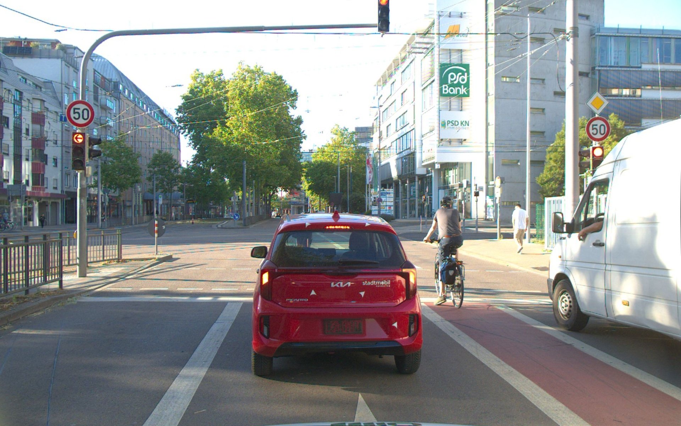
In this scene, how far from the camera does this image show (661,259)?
232 inches

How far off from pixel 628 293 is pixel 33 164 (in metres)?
72.8

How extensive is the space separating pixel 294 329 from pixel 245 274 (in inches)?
360

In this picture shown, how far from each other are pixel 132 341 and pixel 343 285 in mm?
3177

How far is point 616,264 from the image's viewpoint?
6.73 m

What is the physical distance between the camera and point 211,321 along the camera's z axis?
802cm

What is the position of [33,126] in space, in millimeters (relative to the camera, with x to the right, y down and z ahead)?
(-36715, -9238, 67229)

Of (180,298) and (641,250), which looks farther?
(180,298)

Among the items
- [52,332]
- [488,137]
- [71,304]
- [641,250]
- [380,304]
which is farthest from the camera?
[488,137]

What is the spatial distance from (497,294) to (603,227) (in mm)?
4207

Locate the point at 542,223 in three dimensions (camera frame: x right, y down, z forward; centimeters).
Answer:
(913, 64, 2668)

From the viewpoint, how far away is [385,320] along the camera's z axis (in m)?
5.10

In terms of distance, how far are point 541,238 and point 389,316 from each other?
23.4 metres

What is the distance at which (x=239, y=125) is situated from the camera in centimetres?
6240

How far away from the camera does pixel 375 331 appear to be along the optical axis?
16.6ft

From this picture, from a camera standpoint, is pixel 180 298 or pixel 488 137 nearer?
pixel 180 298

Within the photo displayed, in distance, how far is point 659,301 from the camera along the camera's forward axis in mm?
5928

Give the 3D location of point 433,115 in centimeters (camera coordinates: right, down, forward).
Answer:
(1030, -1053, 6705)

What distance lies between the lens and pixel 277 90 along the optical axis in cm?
7981

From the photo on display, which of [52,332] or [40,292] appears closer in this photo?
[52,332]

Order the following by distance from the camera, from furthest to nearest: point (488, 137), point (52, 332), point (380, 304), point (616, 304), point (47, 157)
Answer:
point (47, 157)
point (488, 137)
point (52, 332)
point (616, 304)
point (380, 304)

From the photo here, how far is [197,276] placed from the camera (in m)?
13.4

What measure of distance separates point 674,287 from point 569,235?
7.41 ft
